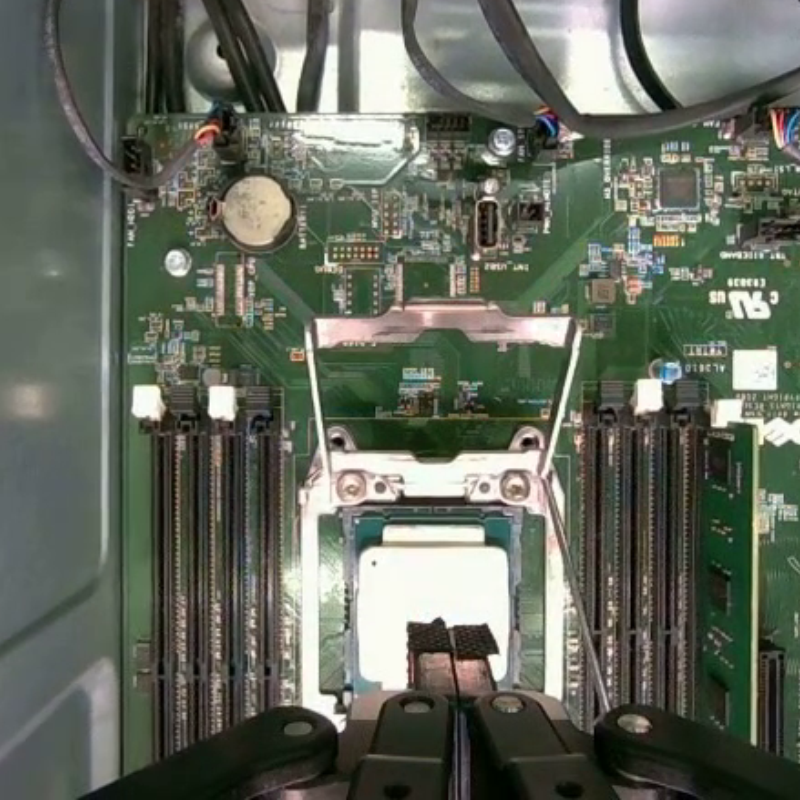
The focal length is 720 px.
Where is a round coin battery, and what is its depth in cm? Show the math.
Pixel: (256, 210)
Endpoints: (228, 184), (285, 241)
Apparent size = √((285 - 228)² + (241 - 184)²) = 81 px
Physical size ≈ 2.3 cm
Distance from the camera = focal length × physical size / apparent size = 720 × 2.3 / 81 = 20.4 cm
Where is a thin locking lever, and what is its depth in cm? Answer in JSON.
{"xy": [578, 609], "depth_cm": 20.7}
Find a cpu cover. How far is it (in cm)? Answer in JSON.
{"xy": [441, 319], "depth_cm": 20.9}
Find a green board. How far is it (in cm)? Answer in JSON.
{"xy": [678, 290], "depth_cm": 21.0}
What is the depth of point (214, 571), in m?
0.208
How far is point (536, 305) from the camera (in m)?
0.211
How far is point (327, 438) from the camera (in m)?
0.202
